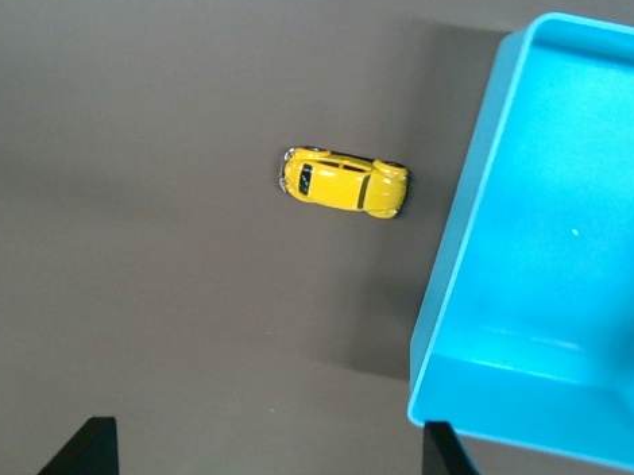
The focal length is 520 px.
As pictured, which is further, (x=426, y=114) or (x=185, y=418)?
(x=185, y=418)

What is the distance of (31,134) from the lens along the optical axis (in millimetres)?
468

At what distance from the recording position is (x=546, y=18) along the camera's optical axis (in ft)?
1.053

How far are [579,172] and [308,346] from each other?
29.7cm

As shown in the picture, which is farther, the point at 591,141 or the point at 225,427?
the point at 225,427

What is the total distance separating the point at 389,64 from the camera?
0.428 meters

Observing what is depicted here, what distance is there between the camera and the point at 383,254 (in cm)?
48.7

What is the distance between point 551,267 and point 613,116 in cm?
13.9

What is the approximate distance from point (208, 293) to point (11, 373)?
0.832 feet

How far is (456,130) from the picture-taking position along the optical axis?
44.3cm

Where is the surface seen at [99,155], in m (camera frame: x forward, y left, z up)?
(0.471, 0.198, 0.074)

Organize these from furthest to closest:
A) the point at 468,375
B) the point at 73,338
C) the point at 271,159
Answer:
the point at 73,338 → the point at 468,375 → the point at 271,159

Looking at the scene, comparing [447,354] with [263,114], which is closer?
[263,114]

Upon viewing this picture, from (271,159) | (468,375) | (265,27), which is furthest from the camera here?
(468,375)

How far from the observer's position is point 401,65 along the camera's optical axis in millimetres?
428

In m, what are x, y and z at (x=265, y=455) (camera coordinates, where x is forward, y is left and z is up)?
(0.581, 0.058, -0.244)

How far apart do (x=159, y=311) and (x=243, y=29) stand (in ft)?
0.923

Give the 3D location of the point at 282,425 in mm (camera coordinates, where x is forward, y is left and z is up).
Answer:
(564, 38, -205)

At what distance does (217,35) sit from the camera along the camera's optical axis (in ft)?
1.405

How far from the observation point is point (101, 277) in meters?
0.515

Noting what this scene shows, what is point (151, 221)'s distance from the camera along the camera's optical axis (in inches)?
19.32

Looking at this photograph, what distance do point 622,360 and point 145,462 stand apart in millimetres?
523

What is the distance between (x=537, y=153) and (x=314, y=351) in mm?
279
